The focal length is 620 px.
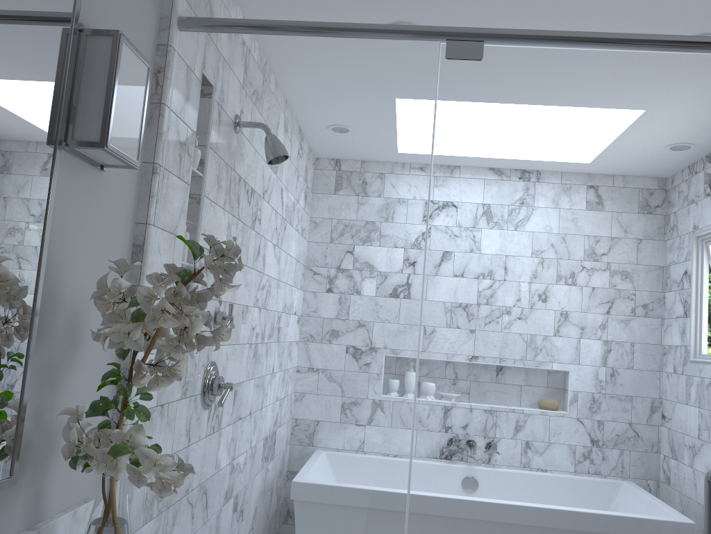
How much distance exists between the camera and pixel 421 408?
18.1ft

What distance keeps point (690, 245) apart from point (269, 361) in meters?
4.00

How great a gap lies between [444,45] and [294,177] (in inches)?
77.7

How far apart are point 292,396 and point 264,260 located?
131cm

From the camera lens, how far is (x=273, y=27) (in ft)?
5.42

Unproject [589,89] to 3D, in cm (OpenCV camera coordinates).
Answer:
(217, -164, 571)

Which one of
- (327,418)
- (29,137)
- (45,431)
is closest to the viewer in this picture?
(29,137)

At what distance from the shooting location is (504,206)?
643 centimetres

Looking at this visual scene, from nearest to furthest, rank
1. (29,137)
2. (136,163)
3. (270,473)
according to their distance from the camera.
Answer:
(29,137) < (136,163) < (270,473)

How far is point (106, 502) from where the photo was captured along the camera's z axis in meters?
1.19

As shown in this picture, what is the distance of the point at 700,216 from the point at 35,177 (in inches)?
235

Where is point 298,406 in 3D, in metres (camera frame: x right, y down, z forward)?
(-0.53, 1.31, 5.78)

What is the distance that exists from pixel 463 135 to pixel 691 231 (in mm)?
2439

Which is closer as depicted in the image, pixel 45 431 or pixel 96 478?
pixel 45 431

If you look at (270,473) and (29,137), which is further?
(270,473)

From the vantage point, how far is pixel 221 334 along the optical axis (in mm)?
1220

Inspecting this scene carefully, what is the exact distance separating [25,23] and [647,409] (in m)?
5.47

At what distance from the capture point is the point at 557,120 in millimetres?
6576

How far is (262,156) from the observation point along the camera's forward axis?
5.94 m

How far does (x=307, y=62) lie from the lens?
20.3 feet

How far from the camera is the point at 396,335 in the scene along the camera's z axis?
593 cm

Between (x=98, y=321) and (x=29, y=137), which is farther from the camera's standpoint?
(x=98, y=321)

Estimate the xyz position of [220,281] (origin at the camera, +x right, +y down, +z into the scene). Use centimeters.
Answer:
(-25, 3, 112)
